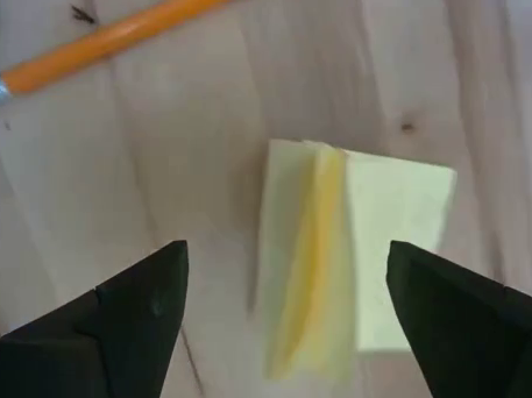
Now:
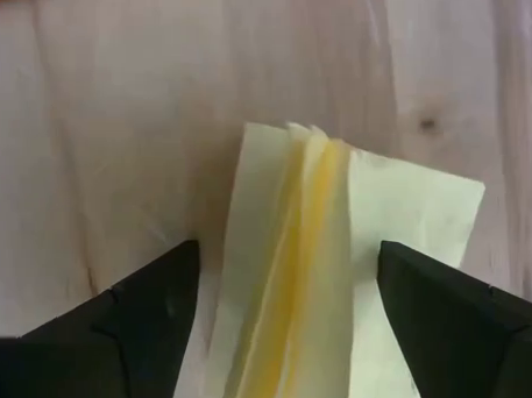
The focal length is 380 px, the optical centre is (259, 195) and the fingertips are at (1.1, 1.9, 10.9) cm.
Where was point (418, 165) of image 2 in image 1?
[401, 160]
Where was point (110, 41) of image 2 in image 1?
[166, 82]
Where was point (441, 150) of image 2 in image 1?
[419, 145]
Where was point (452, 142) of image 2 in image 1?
[426, 138]
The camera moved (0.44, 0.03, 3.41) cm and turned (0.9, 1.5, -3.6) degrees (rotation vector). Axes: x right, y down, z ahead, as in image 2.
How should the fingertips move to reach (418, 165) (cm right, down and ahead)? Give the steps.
Match in image 1: (401, 160)
Lens distortion: small
Corrected for the turn = (401, 160) rotated by (-0.9, -1.5, 3.6) degrees = (391, 175)
Shift in x = 391 - 418 = -27 px
Pixels from centre = 391 - 259 = 132 px
Depth = (focal length * move right - pixels from centre * move ahead) / shift = (380 * 0.44 - 132 * 3.41) / (-27) = (167.2 - 450.12) / (-27) = -282.92 / (-27) = 10.5 cm
Right of the camera = (x - centre x) * depth / focal length = (418 - 259) * 10.5 / 380 = 4.4 cm
Down from the camera = (y - centre y) * depth / focal length = (165 - 195) * 10.5 / 380 = -0.8 cm
From the fingertips = (right, down, depth) - fingertips = (4.4, -0.8, 10.5) - (1.1, 1.9, 10.9) = (3.3, -2.7, -0.4) cm
Is that point where the fingertips would close? no
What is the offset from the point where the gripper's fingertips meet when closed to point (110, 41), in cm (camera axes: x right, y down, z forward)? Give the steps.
Match in image 1: (166, 82)
Lens distortion: small
Corrected for the turn = (166, 82) rotated by (-0.9, -1.5, 3.6) degrees = (163, 82)
Shift in x = 163 - 110 = 53 px
Pixels from centre = 163 - 259 = -96 px
Depth = (focal length * move right - pixels from centre * move ahead) / shift = (380 * 0.44 - (-96) * 3.41) / 53 = (167.2 - (-327.36)) / 53 = 494.56 / 53 = 9.3 cm
Right of the camera = (x - centre x) * depth / focal length = (110 - 259) * 9.3 / 380 = -3.6 cm
Down from the camera = (y - centre y) * depth / focal length = (41 - 195) * 9.3 / 380 = -3.8 cm
From the fingertips = (right, down, depth) - fingertips = (-3.6, -3.8, 9.3) - (1.1, 1.9, 10.9) = (-4.7, -5.7, -1.6) cm
Is that point where the fingertips would close? no
